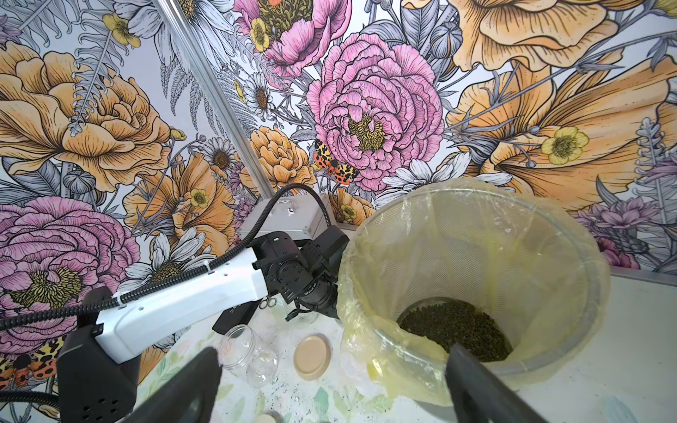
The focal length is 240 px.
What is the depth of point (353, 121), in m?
0.602
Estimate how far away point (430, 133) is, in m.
0.530
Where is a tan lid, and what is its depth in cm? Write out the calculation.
Position in the image: (313, 353)
Endpoints: (295, 350), (328, 366)
Size in the image = √((328 - 295)² + (366 - 350)²) = 37 px
Real size ≈ 8.3 cm
Distance from the camera = focal length × real size / size in the image = 240 × 8.3 / 37 = 53.8 cm
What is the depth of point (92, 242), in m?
0.557
